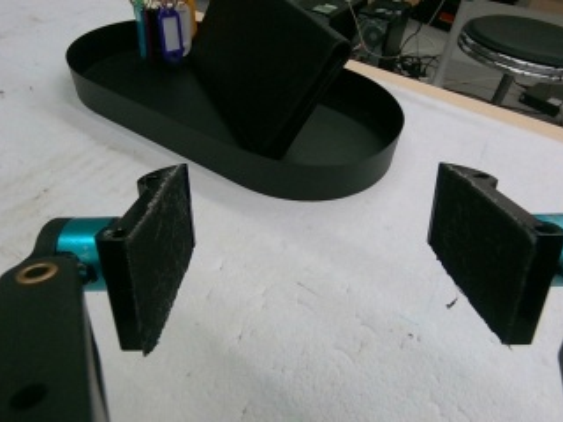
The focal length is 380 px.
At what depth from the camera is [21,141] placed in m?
0.273

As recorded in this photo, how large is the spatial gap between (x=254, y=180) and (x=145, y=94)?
0.159 m

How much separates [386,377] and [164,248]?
5.06 inches

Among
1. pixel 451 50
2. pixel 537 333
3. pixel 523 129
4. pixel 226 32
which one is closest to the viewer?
pixel 537 333

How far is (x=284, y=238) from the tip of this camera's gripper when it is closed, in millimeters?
116

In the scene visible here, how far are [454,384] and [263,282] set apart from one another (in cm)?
10.2

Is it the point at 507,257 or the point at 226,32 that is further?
the point at 226,32

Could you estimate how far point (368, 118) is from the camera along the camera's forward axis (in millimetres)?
330

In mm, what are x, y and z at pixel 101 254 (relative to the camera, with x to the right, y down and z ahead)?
(-35, 8, 74)

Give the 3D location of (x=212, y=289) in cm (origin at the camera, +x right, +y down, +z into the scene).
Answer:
(-3.6, 4.1, 19.8)

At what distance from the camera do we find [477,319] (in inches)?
7.80

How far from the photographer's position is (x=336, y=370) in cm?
17.3

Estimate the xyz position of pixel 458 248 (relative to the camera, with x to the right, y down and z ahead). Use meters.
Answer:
(0.047, 0.010, 0.101)

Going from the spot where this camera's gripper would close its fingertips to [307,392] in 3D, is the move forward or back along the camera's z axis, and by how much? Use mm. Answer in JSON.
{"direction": "forward", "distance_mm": 52}

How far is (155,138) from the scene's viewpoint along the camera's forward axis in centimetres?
28.0

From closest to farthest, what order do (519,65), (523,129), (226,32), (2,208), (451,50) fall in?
(2,208)
(226,32)
(523,129)
(519,65)
(451,50)

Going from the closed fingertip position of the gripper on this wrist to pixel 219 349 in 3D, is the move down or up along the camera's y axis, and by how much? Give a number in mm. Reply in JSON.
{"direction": "down", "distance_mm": 57}

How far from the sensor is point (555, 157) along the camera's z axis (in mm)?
316

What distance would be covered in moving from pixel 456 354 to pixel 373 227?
3.39 inches

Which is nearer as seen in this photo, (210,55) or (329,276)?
(329,276)

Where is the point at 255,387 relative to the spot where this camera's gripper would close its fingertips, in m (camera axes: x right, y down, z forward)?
(-0.020, 0.070, 0.052)

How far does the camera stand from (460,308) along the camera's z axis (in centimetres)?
20.2

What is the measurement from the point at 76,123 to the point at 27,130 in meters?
0.034

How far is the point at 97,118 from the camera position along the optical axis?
30.2 cm

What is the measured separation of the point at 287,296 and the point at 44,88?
0.947 feet

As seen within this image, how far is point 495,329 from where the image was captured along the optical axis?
8.6 centimetres

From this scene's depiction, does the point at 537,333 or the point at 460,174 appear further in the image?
the point at 537,333
